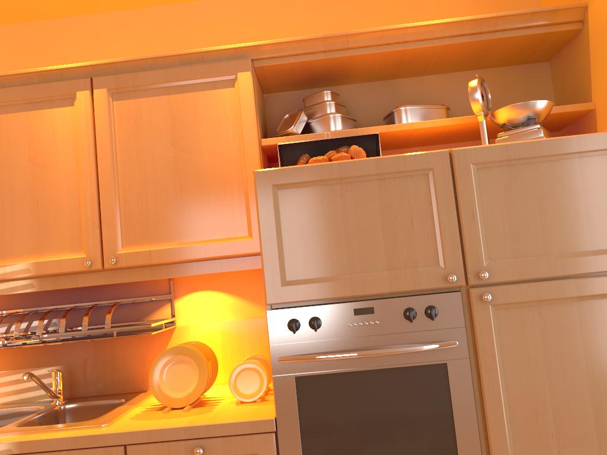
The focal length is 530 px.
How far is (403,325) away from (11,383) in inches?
66.0

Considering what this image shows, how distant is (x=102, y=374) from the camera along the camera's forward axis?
217cm

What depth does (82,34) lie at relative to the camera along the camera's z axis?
2.31m

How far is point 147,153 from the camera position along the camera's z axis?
191 cm

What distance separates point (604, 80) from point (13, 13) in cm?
235

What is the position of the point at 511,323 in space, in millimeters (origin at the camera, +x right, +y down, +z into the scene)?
(606, 280, 1530)

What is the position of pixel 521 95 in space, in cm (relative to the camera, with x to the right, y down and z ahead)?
(91, -55, 218)

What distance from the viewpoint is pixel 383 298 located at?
1558 millimetres

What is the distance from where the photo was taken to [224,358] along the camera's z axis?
7.04 ft

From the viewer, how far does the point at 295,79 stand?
6.92 feet

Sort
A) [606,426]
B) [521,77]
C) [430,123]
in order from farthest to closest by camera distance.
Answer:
[521,77], [430,123], [606,426]

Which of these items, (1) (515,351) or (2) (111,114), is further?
(2) (111,114)

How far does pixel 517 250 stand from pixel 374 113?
920mm

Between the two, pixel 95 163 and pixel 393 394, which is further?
pixel 95 163

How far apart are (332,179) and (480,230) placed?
46 centimetres

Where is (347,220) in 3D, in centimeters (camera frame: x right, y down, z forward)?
(13, -2, 158)

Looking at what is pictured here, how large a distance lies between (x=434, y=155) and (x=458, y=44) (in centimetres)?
60

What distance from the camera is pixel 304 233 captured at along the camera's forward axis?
62.4 inches

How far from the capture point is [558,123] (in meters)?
2.02

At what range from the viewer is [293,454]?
152 cm

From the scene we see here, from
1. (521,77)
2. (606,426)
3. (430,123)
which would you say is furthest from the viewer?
(521,77)

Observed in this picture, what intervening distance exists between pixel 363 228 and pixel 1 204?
134 cm

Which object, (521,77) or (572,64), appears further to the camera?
(521,77)
